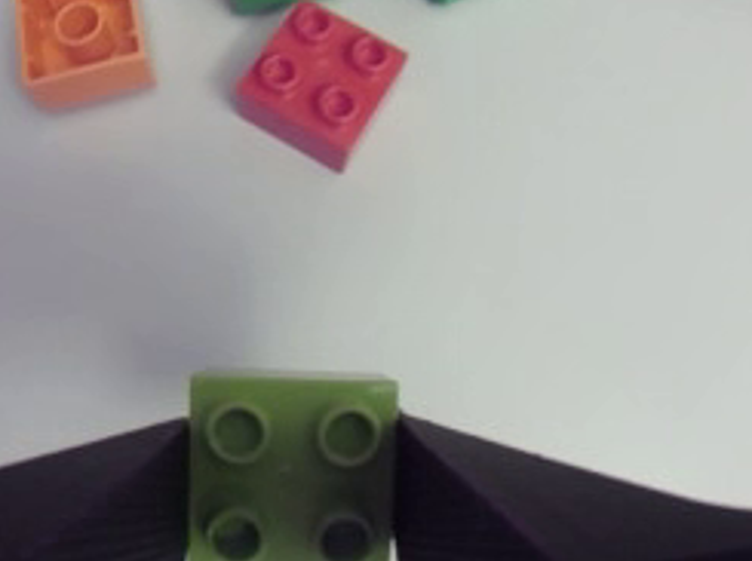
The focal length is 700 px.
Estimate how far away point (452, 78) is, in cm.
18.9
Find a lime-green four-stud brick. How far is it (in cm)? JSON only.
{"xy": [290, 464], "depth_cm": 9.7}
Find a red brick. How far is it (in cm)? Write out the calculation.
Location: (326, 72)
Edges: (264, 49), (372, 113)
Span in pixels = √((372 - 264)² + (113 - 49)²) = 126 px
Actual span ≈ 3.0 cm
Depth = focal length × actual span / span in pixels = 700 × 3.0 / 126 = 16.7 cm
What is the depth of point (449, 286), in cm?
17.7
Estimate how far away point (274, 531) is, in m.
0.096
